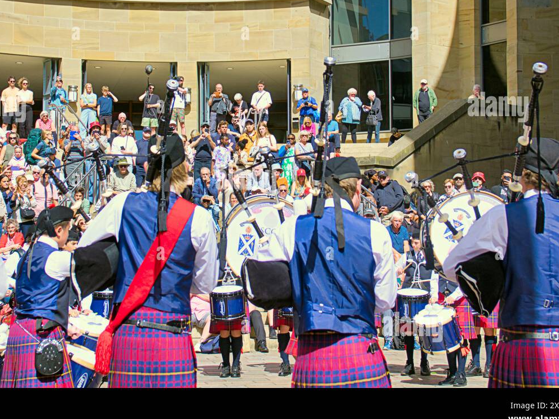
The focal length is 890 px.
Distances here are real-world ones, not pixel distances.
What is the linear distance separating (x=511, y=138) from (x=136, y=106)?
42.1 ft

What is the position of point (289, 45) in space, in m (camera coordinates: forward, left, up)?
(25.89, -0.28, 4.77)

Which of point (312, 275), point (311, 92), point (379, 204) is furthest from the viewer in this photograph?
point (311, 92)

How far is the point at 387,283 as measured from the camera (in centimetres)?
467

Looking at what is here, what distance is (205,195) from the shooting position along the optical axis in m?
14.8

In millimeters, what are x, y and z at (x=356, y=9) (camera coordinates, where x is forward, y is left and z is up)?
(27339, -2345, 6127)

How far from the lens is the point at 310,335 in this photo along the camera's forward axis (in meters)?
4.65

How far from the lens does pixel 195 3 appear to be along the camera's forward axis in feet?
85.8

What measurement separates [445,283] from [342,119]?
1247 centimetres

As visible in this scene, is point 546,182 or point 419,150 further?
point 419,150

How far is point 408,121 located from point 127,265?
879 inches

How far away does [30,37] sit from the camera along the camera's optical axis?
989 inches

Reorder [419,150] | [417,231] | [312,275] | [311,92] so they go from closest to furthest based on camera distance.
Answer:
[312,275] → [417,231] → [419,150] → [311,92]

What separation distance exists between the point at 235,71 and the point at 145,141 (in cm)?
1002

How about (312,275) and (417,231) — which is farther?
(417,231)

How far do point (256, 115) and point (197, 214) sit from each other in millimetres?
16355

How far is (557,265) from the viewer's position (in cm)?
462

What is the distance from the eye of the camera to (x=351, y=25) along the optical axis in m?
27.4

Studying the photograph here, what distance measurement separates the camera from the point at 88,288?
4588 millimetres

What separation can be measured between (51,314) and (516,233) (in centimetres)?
330

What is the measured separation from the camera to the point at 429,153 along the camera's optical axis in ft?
70.8

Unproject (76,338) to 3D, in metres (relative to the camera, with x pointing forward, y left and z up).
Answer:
(6.95, 1.60, -1.01)
